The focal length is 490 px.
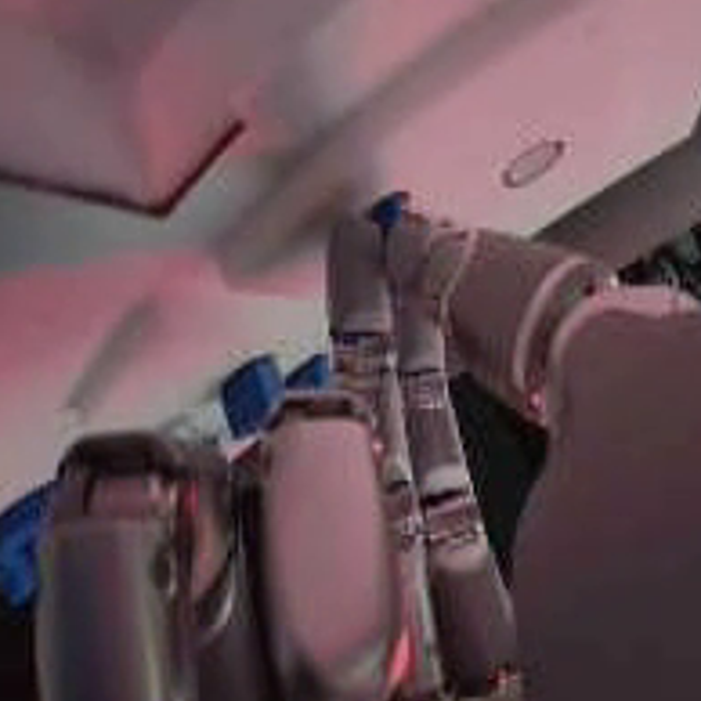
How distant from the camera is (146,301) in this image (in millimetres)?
122

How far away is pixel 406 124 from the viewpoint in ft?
0.34

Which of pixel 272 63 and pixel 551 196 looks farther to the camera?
pixel 551 196

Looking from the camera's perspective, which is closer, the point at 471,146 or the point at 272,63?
the point at 272,63

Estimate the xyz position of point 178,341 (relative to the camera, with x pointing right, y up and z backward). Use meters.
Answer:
(-0.052, 0.003, -0.147)

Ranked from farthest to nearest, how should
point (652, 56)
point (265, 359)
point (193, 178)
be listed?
point (265, 359), point (652, 56), point (193, 178)

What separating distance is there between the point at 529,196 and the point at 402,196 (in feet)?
0.24

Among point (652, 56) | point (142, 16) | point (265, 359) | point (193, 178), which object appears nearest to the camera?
point (142, 16)

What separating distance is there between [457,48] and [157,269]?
7.6cm

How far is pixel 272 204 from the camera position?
11.3cm

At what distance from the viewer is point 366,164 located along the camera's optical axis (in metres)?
0.11

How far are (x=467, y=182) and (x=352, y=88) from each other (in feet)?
0.20

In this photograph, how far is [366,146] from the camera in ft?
0.35

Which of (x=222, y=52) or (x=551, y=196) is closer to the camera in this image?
(x=222, y=52)

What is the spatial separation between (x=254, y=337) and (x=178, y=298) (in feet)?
0.15

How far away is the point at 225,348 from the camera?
0.17 m

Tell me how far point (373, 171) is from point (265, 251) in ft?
0.11

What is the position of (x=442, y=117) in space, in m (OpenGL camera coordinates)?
(0.019, 0.043, -0.108)

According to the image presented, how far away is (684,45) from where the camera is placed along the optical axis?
0.12 m

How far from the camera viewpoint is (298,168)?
0.345ft

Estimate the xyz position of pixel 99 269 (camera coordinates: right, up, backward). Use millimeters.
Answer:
(-54, 14, -102)

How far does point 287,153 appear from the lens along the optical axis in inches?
3.92

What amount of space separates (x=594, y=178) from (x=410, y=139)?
0.12 metres
